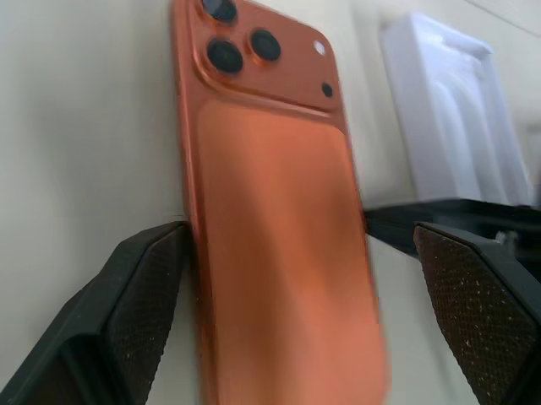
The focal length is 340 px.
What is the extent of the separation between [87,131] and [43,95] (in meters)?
0.014

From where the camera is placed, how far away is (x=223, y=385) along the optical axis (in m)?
0.086

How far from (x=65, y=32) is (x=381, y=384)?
156 mm

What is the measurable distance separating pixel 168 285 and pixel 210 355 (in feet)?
0.072

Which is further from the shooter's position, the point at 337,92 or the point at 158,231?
the point at 337,92

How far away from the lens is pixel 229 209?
96 mm

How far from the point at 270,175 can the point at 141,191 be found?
40mm

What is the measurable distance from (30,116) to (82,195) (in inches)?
0.97

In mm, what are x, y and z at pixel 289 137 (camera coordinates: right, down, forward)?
(7, -24, 118)

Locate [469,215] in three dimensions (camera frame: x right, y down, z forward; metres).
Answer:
(0.077, 0.005, 0.127)

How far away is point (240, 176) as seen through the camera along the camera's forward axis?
0.330 feet

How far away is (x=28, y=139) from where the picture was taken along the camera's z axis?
8.7 centimetres

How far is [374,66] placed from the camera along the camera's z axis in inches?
7.33

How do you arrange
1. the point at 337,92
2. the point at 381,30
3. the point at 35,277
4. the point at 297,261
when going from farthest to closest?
the point at 381,30
the point at 337,92
the point at 297,261
the point at 35,277

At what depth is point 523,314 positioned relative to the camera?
0.186 feet

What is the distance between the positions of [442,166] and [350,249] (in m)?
0.081

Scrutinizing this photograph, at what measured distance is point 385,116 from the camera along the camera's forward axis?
182 mm

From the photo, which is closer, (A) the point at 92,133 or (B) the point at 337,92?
(A) the point at 92,133

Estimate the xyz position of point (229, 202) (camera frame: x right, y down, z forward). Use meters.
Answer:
(-0.012, 0.000, 0.097)

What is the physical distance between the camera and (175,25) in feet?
0.339

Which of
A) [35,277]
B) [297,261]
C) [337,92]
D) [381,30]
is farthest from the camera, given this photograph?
[381,30]

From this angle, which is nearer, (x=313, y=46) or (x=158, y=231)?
(x=158, y=231)

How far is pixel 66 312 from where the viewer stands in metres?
0.060
